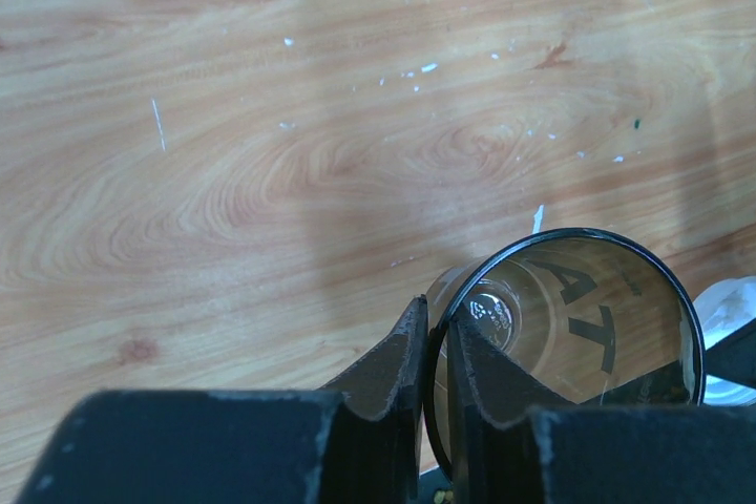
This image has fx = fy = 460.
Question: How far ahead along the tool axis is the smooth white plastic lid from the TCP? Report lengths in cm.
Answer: roughly 8.2 cm

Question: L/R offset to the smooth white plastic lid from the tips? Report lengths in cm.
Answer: right 19.2 cm

